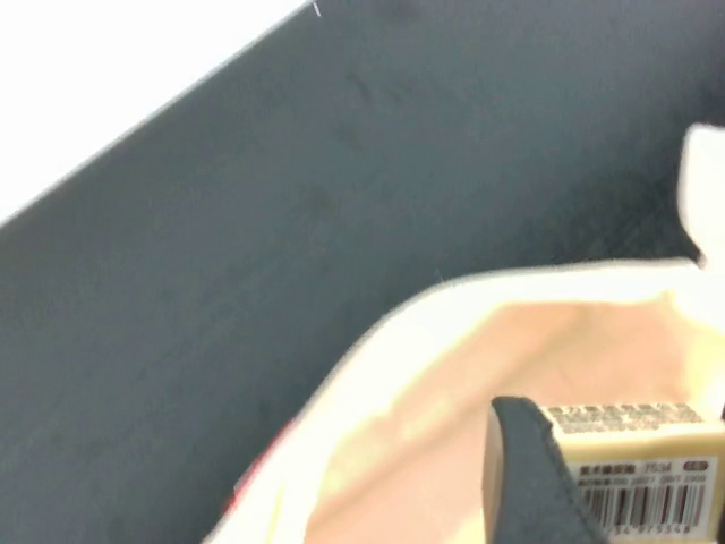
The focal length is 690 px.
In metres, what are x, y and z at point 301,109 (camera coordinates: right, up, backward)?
(-0.025, 0.079, -0.304)

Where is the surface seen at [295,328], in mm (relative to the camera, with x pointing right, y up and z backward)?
(-25, -16, -270)

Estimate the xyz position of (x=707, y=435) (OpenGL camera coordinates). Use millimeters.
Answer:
(53, -23, -105)

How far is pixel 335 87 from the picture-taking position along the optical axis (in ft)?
1.016

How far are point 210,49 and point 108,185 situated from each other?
0.255 ft

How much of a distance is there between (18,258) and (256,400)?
0.109 metres

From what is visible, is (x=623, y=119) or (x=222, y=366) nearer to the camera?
(x=222, y=366)

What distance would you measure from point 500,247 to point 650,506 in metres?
0.190

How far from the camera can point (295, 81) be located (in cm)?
30.8

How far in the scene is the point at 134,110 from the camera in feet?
0.974

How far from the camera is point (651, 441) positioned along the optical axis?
10.3 centimetres

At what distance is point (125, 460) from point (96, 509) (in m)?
0.018

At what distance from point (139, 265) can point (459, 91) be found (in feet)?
0.529

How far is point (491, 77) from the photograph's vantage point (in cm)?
31.9

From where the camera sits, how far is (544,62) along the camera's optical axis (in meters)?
0.324

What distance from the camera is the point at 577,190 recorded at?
0.302 m

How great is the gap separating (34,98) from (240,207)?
95 mm

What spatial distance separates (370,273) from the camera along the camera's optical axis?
28.0 centimetres

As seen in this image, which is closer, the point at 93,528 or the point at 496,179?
the point at 93,528

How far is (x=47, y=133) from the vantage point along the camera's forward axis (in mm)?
289

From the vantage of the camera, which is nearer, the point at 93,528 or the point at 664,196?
the point at 93,528
